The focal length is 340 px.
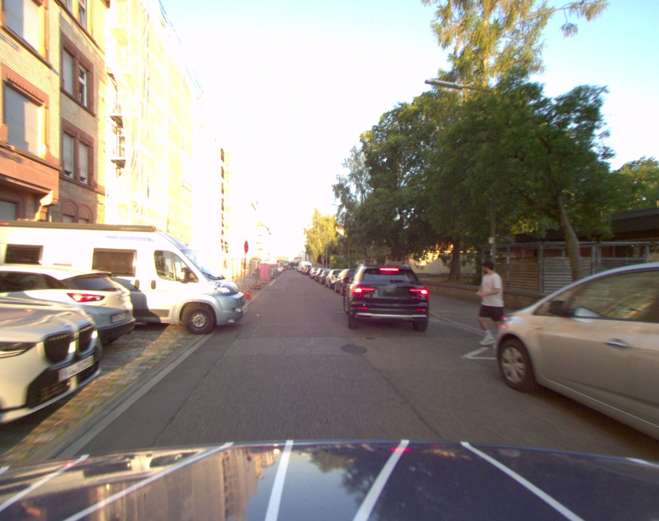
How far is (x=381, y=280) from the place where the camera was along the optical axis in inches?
303

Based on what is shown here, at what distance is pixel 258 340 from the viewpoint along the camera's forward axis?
765 centimetres

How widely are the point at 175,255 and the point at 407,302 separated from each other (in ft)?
17.4

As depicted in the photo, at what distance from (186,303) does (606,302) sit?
703cm

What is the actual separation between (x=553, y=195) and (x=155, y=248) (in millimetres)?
12530

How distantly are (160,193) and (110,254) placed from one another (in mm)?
12385

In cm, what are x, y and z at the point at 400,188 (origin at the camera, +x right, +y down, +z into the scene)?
(473, -504, 2479)

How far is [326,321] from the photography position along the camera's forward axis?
1028 centimetres

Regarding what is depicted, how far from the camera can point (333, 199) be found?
42.0 metres

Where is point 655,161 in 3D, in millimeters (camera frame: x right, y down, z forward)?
(70197, -21519, 84370)

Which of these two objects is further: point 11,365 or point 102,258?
point 102,258

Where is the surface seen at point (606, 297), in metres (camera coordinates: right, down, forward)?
(2.49, 0.35, 3.44)

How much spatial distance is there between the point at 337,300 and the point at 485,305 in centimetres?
1065

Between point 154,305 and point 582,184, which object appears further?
point 582,184

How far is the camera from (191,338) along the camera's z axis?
7.35 meters

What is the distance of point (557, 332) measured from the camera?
3878 mm

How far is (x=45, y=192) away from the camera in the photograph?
10.5m

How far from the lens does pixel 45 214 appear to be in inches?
438

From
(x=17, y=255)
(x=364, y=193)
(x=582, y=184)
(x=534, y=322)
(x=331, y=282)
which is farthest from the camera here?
(x=364, y=193)

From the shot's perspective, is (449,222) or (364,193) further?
(364,193)

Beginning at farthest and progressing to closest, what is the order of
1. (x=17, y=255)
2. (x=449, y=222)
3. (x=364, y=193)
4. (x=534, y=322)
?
(x=364, y=193) > (x=449, y=222) > (x=17, y=255) > (x=534, y=322)

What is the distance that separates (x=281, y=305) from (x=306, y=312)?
8.03 feet

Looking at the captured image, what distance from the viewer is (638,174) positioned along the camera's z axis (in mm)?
78366
